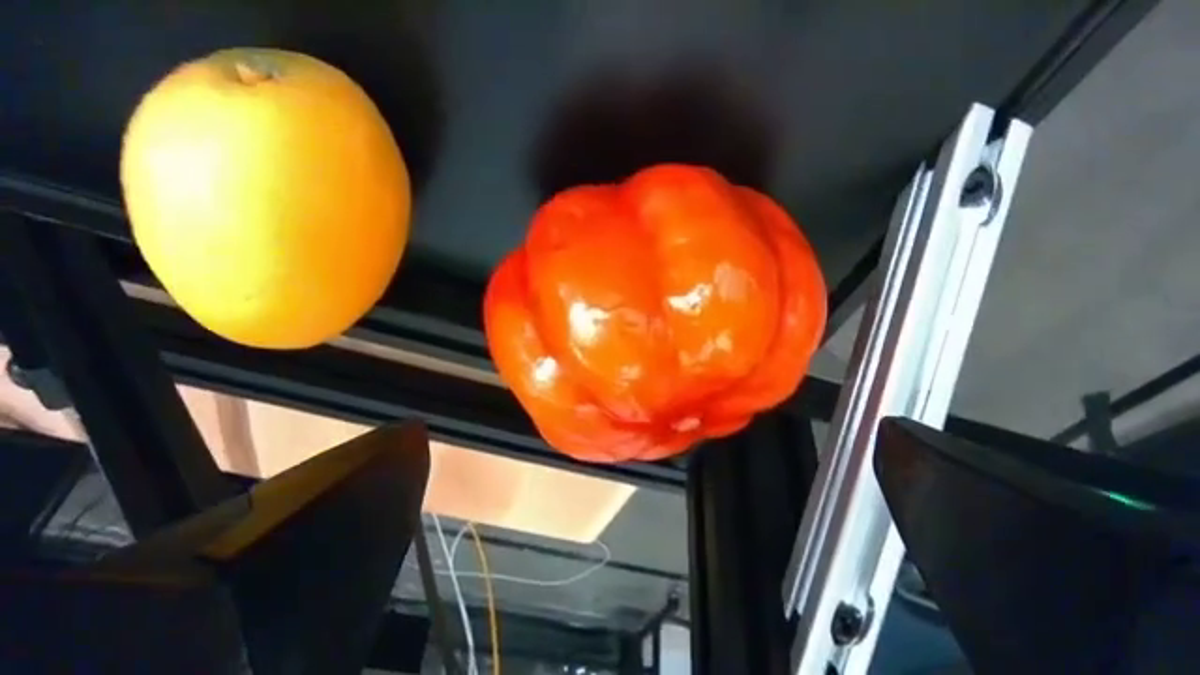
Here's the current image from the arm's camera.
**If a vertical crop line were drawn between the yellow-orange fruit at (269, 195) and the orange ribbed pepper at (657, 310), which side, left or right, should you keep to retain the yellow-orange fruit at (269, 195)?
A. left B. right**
A. left

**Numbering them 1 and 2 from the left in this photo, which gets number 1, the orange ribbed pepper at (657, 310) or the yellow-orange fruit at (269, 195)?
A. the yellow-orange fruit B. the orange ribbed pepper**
A. the yellow-orange fruit

